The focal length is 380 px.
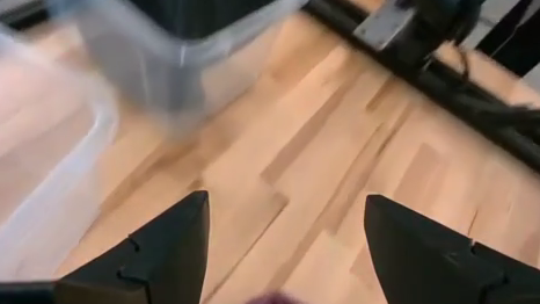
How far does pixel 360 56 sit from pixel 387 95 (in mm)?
82

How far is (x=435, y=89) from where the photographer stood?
57.4cm

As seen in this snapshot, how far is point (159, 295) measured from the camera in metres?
0.06

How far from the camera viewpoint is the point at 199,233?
90 millimetres

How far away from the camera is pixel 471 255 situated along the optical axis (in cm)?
7.2

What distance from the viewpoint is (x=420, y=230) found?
0.08m

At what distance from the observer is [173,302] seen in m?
0.07

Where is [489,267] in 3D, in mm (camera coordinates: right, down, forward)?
(39, 20, 67)

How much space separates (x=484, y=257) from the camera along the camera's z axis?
7.1 cm

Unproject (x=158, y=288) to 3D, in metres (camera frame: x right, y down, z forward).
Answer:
(-0.019, 0.023, 0.063)

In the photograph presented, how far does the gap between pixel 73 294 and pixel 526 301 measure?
0.06 meters

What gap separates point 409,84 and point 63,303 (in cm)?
62.3

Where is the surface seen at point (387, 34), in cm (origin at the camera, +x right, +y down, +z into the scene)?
(16.6, -16.6, 53.0)

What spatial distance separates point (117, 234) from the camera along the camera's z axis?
35.6cm

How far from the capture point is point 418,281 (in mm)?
80

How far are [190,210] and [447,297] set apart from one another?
0.188 feet
